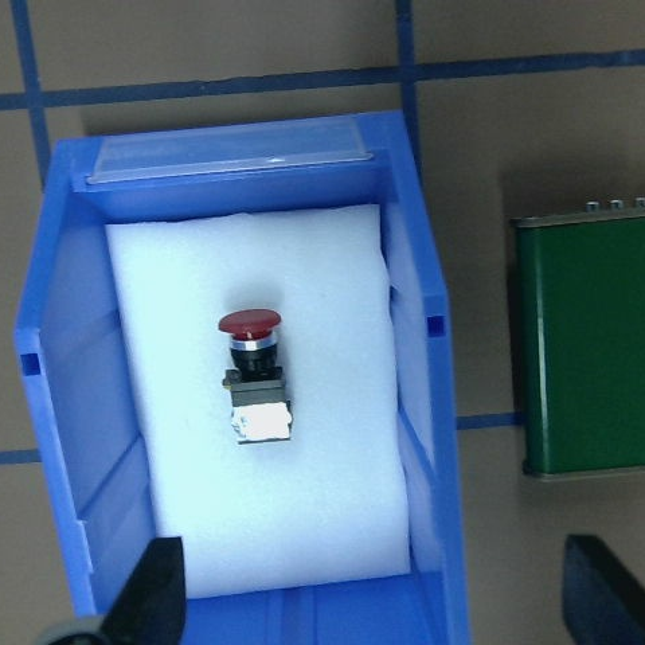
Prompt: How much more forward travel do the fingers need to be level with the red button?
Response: 20.8 cm

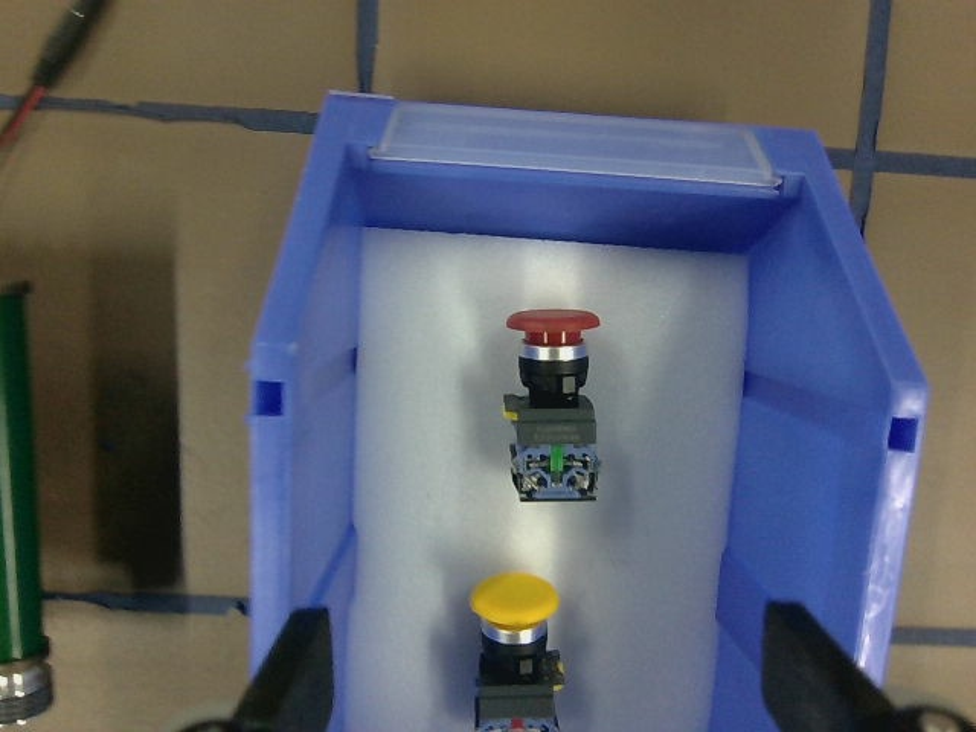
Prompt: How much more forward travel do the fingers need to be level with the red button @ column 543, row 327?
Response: 12.5 cm

